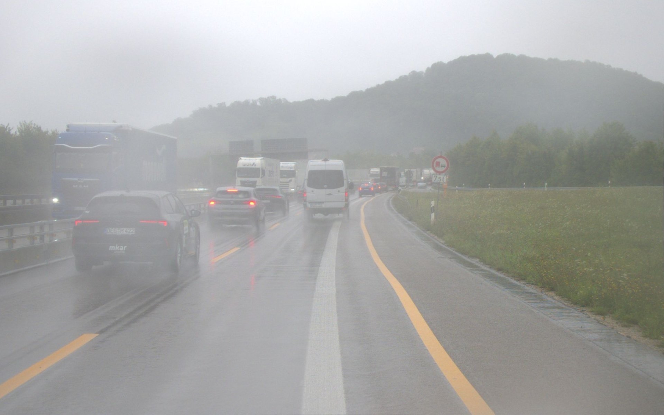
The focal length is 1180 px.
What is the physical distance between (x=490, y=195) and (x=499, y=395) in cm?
3967

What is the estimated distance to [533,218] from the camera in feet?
156

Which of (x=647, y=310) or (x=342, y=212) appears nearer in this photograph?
(x=647, y=310)

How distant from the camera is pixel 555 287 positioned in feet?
60.3

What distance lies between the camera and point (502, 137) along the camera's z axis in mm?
47579

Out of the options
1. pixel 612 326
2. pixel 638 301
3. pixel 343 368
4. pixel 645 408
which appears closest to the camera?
pixel 645 408

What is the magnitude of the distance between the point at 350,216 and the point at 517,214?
6.73m

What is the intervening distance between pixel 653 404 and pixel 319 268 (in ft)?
138

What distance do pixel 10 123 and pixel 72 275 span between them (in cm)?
3017

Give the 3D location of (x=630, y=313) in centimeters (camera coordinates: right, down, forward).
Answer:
(357, 130, 1404)

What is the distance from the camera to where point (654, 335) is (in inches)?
497

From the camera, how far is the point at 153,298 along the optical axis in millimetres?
18826

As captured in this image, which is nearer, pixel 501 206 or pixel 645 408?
pixel 645 408

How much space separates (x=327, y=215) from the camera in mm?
48228

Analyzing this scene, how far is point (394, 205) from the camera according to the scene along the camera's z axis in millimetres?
48362

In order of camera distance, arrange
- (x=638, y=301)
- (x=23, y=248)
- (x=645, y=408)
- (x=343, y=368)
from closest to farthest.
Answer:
1. (x=645, y=408)
2. (x=343, y=368)
3. (x=638, y=301)
4. (x=23, y=248)

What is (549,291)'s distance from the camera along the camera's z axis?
18594 mm

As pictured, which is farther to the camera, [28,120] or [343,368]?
[28,120]

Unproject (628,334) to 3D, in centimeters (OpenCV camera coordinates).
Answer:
(326, 143, 1295)

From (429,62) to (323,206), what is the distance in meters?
7.61

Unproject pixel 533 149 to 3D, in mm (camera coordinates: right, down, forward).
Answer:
(8150, -2156, 47481)

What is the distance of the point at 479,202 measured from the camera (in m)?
48.0

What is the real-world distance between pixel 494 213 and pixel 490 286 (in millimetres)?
2926
